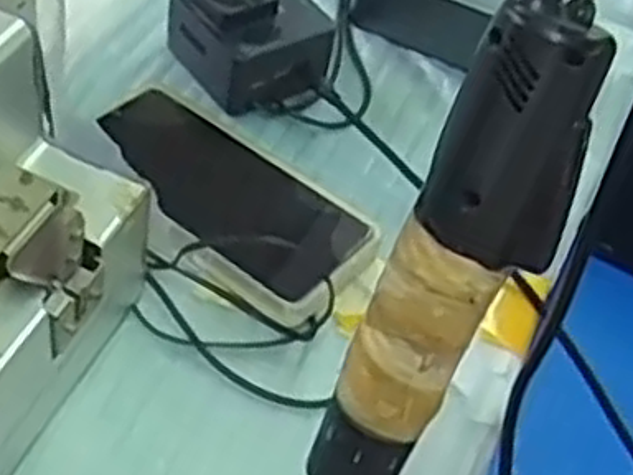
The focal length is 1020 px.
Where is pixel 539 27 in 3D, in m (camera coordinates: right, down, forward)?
(0.066, -0.063, 0.310)

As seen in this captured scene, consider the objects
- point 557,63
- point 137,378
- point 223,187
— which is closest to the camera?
point 557,63

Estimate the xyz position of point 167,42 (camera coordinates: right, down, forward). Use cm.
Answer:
(-9.2, -12.0, 61.6)

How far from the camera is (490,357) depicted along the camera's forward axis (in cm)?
49.8

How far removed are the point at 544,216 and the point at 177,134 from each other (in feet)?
0.892

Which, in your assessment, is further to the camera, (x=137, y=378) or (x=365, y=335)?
(x=137, y=378)

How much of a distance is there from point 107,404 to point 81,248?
81mm

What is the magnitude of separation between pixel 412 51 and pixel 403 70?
1.6 centimetres

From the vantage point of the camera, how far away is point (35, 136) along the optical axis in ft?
1.447

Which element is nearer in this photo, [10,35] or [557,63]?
[557,63]

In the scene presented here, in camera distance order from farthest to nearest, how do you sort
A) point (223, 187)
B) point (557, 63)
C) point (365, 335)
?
point (223, 187)
point (365, 335)
point (557, 63)

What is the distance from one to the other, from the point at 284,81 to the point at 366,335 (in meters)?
0.252

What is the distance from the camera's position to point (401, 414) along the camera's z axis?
1.209 ft

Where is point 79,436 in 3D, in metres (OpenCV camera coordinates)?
(-0.102, 0.085, 0.437)

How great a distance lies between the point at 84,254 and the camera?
16.29 inches

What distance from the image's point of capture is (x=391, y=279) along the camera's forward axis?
1.169 feet

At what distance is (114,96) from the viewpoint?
56.4 centimetres

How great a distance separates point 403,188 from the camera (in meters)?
0.564

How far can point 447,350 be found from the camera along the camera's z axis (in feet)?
1.177

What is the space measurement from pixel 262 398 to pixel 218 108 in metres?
0.186

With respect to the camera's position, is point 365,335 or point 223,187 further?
point 223,187

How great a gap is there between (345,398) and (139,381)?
120 millimetres

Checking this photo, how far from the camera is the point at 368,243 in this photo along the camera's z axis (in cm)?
51.7
